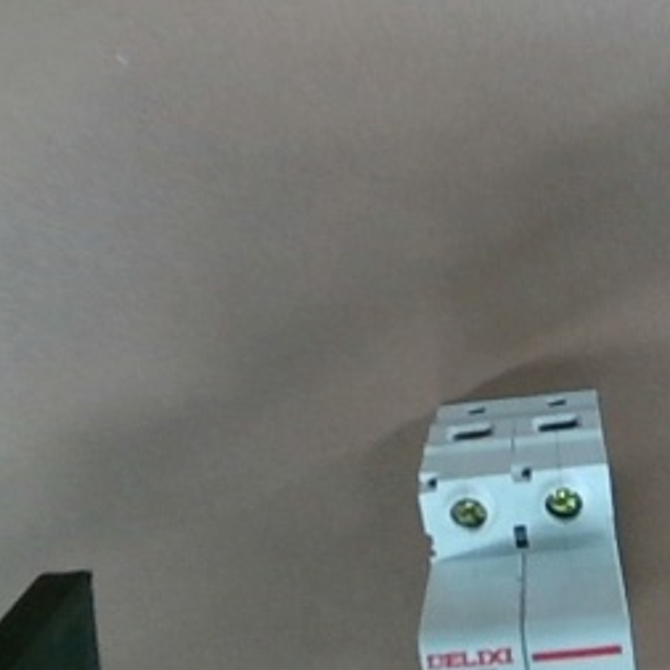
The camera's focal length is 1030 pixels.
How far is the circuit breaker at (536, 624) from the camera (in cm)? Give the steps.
Real span ≈ 3.6 cm
Opposite edges: (419, 640), (629, 613)
Span in pixels = sqrt((629 - 419)^2 + (640 - 613)^2) = 212 px
Depth = focal length * real span / span in pixels = 1030 * 3.6 / 212 = 17.5 cm
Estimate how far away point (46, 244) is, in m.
0.234
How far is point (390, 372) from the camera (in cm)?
23.5
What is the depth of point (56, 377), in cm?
24.2
